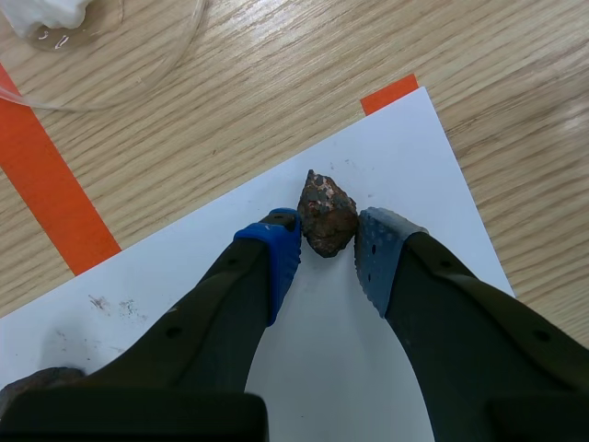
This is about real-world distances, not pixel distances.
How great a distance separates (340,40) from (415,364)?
0.338 feet

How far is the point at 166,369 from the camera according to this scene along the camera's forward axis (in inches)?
2.53

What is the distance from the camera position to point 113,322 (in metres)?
0.131

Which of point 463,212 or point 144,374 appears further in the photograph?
point 463,212

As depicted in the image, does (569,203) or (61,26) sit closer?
(61,26)

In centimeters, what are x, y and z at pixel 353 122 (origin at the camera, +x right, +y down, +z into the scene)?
(1.8, -3.4, 11.9)

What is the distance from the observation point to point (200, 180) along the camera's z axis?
0.399ft

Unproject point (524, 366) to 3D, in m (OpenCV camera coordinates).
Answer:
(0.041, 0.025, 0.064)

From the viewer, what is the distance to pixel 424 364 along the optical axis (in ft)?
0.332

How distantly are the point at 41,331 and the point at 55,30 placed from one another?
10.3 centimetres

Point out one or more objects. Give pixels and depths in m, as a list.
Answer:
- white paper sheet [405, 166]: 0.122 m

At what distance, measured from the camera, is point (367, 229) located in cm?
12.3

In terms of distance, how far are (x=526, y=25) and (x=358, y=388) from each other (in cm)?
13.8

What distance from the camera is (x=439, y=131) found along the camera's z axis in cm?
12.0

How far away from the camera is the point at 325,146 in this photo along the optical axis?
12.0cm

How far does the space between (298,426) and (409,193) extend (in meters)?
0.099

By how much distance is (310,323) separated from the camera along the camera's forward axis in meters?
0.132

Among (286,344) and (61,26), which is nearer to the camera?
(61,26)
